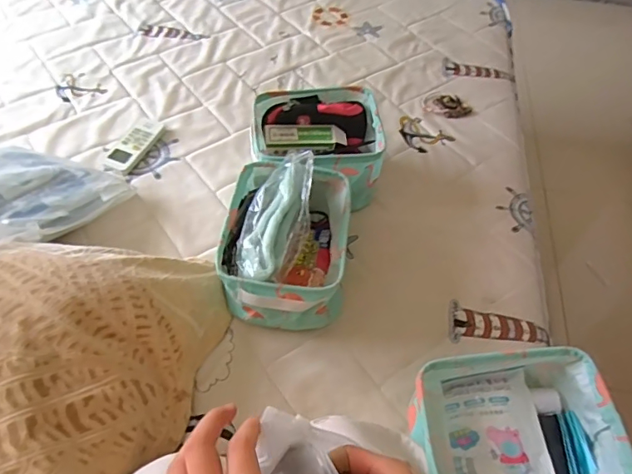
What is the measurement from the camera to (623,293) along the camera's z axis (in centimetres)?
127.0

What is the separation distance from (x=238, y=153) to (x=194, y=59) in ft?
1.008

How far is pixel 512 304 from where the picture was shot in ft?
2.375

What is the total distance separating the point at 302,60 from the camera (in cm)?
105.9

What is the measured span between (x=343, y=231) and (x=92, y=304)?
0.317 m

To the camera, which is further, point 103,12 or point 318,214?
point 103,12

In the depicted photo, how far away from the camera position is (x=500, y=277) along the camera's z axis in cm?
75.0

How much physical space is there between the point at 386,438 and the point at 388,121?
0.635m

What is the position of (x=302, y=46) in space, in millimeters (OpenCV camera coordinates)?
(-30, -424, 1093)

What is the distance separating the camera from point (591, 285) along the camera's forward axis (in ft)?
4.102

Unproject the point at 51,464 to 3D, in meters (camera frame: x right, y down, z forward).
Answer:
(-0.244, 0.210, 0.453)

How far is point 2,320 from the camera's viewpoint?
0.525 metres

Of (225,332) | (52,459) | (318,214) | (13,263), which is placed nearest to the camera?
(52,459)

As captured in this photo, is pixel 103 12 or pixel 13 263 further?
pixel 103 12

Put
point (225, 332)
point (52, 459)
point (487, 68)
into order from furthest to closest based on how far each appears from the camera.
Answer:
point (487, 68)
point (225, 332)
point (52, 459)

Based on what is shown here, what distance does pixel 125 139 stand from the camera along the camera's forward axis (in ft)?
2.907

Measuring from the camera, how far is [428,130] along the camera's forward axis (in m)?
0.945

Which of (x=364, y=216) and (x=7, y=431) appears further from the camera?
(x=364, y=216)

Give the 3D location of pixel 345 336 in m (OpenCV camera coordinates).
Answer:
(0.041, 0.140, 0.691)

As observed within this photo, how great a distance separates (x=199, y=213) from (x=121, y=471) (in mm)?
421

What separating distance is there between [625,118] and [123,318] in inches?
71.34

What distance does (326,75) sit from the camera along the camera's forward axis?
103.4 cm

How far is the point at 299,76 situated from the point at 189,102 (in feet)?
0.772
